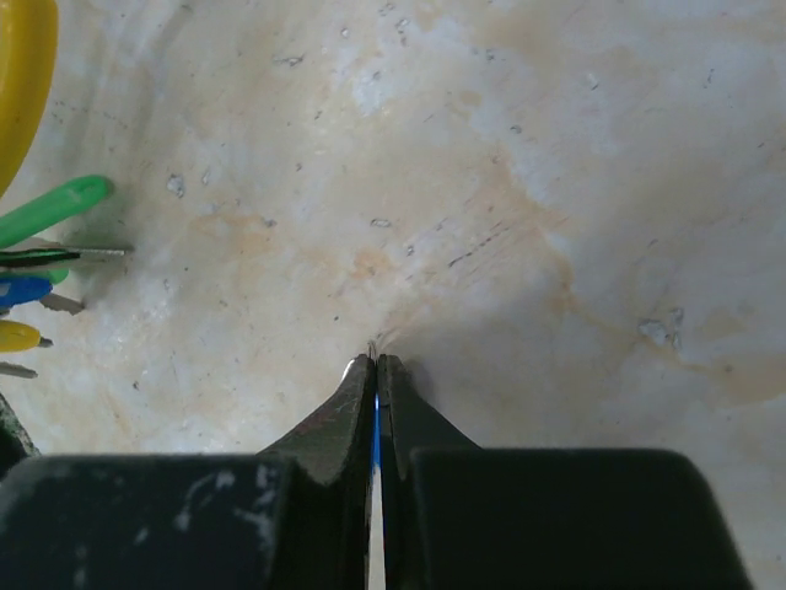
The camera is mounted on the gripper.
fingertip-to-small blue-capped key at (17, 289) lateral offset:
128 mm left
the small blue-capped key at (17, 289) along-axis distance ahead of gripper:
30 mm
